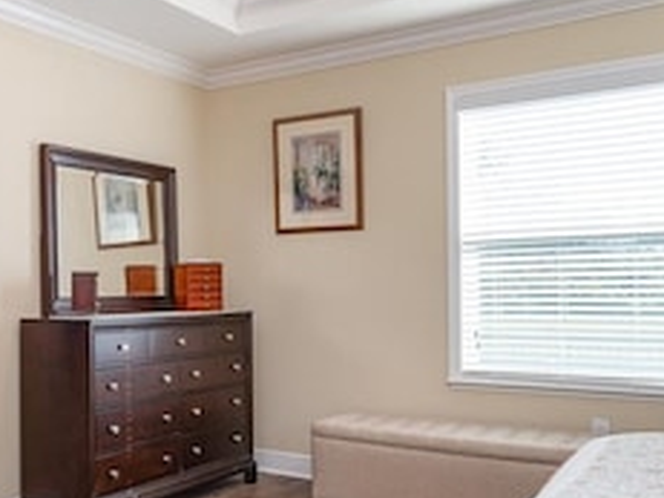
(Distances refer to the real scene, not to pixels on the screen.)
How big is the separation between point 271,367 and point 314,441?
88 cm

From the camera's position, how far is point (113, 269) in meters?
4.47

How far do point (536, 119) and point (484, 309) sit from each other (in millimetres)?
1004

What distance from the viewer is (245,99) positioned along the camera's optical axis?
529cm

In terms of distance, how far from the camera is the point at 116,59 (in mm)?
4597

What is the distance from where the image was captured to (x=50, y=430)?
11.9 ft

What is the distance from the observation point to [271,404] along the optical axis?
5.07m

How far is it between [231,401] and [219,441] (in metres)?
0.25

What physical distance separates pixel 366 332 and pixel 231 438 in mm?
1000

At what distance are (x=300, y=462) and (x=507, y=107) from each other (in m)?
2.31

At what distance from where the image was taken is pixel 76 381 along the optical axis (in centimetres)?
357

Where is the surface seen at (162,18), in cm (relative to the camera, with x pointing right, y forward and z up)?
(-92, 429, 120)

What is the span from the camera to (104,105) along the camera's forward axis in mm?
4503

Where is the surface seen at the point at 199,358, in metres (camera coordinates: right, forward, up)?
(-0.74, 4.35, -0.60)

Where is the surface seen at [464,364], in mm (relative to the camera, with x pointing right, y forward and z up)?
(668, 4612, -640)

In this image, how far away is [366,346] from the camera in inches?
190

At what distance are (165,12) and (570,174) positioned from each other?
2.21m

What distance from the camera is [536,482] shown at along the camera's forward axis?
3861 mm
